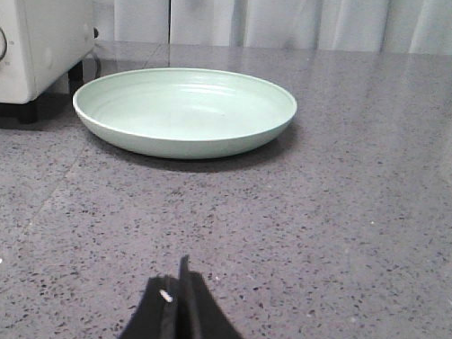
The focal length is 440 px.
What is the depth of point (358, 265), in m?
0.240
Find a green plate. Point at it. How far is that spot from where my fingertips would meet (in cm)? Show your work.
Where the fingertips would meet: pixel (179, 309), depth ~ 11.7 cm
Green plate: pixel (190, 113), depth ~ 42.8 cm
Ahead = object depth - fingertip depth = 42.8 - 11.7 = 31.1 cm
Right of the fingertips ~ 1.8 cm
Down from the fingertips ~ -10.4 cm
Total distance = sqrt(ahead**2 + right**2 + down**2) = sqrt(31.1**2 + 1.8**2 + (-10.4)**2) = 32.8 cm
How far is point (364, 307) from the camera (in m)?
0.213
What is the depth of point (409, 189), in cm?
31.5
